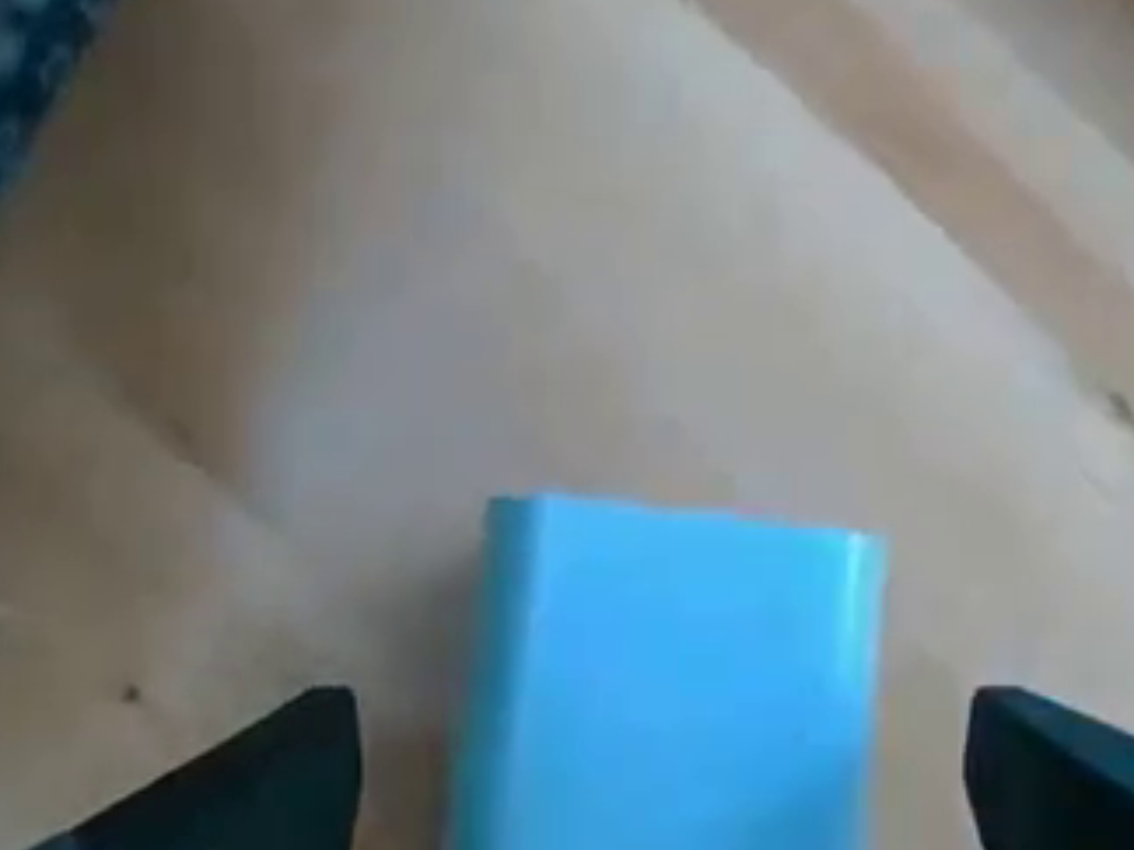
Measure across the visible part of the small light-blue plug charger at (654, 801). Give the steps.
Physical size ≈ 3.9 cm
Edges: (444, 784), (866, 819)
Size in pixels = √((866 − 444)² + (819 − 784)²) = 423 px
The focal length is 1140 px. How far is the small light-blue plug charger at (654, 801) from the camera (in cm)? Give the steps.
Depth = focal length × physical size ÷ size in pixels = 1140 × 3.9 ÷ 423 = 10.5 cm
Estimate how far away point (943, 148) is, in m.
0.15
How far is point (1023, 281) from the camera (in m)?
0.14
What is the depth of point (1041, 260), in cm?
14.5
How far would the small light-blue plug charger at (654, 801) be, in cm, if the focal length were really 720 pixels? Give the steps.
Depth = focal length × physical size ÷ size in pixels = 720 × 3.9 ÷ 423 = 6.6 cm
